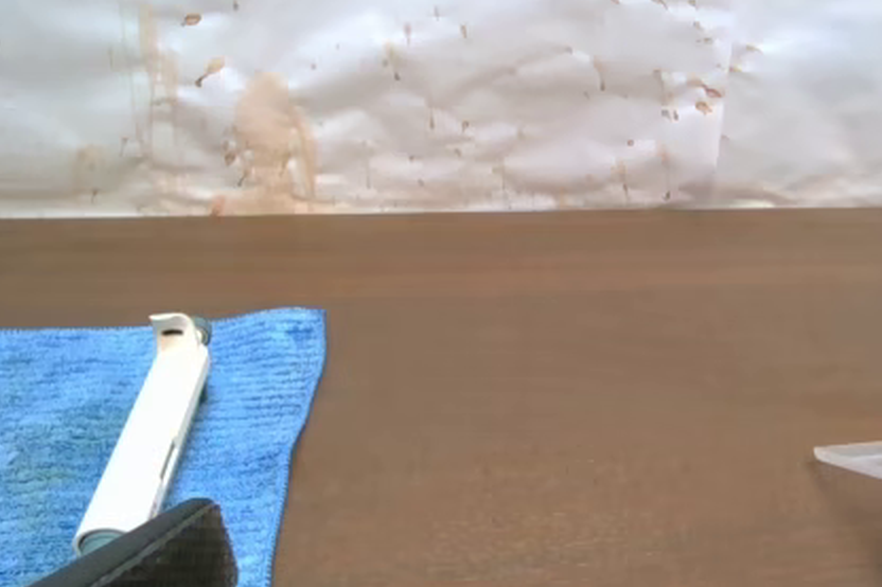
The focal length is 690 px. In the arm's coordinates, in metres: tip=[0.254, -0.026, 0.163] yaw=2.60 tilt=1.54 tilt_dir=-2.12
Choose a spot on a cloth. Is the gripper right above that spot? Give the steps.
Cloth: at (5, 399)
Going straight down, the gripper lands: below the picture
Gap right in the picture ≈ -0.293 m
Gap up in the picture ≈ 0.204 m
Picture right, in the arm's axes = (cos(yaw), sin(yaw)) = (cos(2.60), sin(2.60)) = (-0.857, 0.516)
Picture up, in the arm's axes = (-sin(yaw), cos(yaw)) = (-0.516, -0.857)
Move = gap right × picture right + gap up × picture up = -0.293 × (-0.857, 0.516) + 0.204 × (-0.516, -0.857) = (0.146, -0.326) m
Target = tip + move = (0.254, -0.026) + (0.146, -0.326) = (0.400, -0.352) m
Length of the move = √(0.146² + (-0.326)²) = 0.357 m
Lined up (within 0.02 m)? 0.357 ≥ 0.02, so no
